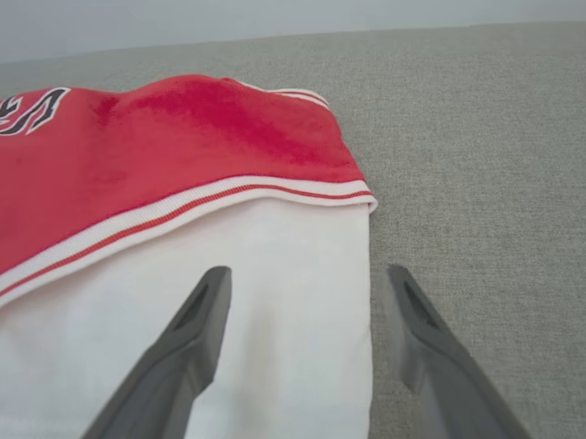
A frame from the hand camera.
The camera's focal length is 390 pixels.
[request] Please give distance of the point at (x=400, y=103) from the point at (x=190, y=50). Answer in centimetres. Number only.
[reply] 20.9
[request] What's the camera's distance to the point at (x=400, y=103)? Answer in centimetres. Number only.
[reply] 23.2
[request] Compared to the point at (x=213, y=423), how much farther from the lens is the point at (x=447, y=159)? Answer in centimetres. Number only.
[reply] 7.0
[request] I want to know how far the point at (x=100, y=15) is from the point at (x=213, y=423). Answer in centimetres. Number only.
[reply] 59.2
